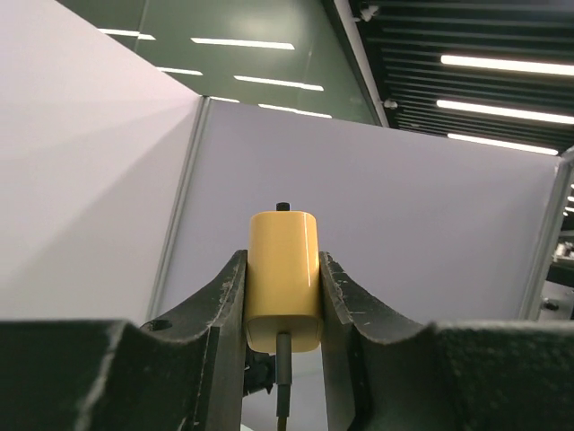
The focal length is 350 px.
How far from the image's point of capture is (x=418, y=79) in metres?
2.774

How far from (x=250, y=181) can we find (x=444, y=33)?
1966 mm

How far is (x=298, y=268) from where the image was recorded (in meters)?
0.116

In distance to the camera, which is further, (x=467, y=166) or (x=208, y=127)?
(x=208, y=127)

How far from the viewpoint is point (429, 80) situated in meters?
2.711

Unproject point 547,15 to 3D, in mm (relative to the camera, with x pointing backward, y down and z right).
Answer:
(-2002, -1120, 1478)

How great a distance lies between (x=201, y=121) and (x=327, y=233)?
1.848ft

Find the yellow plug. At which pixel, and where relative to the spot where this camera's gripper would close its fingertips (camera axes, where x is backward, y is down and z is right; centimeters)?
[282,278], offset (3.6, 0.3, 0.0)

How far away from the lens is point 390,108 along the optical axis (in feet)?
10.084

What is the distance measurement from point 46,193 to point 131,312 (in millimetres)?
487

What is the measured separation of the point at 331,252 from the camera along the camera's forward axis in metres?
0.989

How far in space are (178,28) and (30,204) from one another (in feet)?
5.732

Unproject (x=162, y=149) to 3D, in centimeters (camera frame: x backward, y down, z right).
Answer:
(-105.3, -19.0, -37.8)

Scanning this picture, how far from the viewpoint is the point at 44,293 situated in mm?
818

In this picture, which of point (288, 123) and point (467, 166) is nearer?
point (467, 166)

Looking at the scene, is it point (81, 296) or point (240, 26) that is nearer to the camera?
point (81, 296)

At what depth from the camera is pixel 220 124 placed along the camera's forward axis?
3.788 ft

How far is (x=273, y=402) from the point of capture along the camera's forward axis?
3.179ft
